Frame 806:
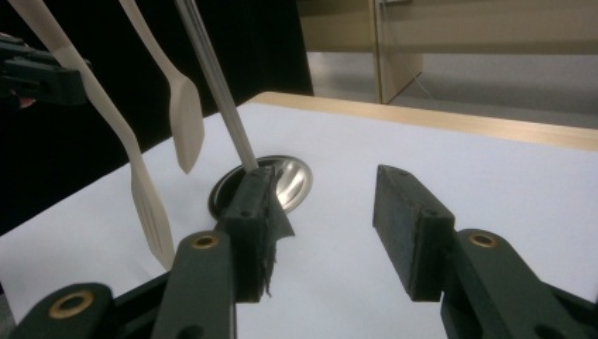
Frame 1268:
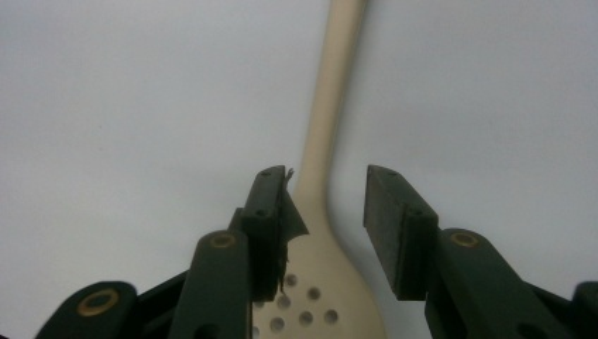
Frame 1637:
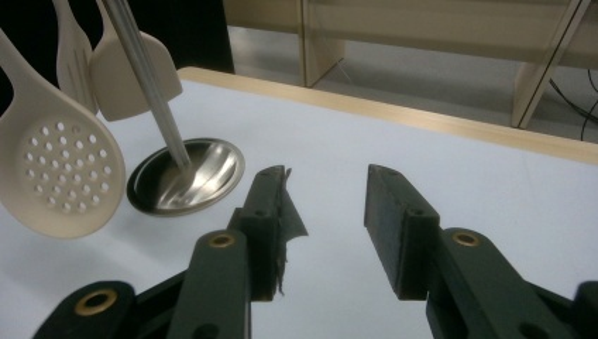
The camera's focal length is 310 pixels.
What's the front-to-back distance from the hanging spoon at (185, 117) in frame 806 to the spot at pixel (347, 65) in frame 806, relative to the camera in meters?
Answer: 2.23
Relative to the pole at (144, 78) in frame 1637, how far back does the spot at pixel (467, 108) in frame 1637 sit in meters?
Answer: 1.35
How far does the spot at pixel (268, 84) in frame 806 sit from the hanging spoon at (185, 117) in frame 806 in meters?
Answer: 1.09
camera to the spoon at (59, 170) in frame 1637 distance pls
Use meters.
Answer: 0.22
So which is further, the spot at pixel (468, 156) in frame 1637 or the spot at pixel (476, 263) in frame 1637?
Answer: spot at pixel (468, 156) in frame 1637
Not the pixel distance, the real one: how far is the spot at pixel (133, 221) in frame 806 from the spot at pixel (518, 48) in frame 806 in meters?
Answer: 1.62
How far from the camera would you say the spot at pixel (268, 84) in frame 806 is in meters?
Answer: 1.39
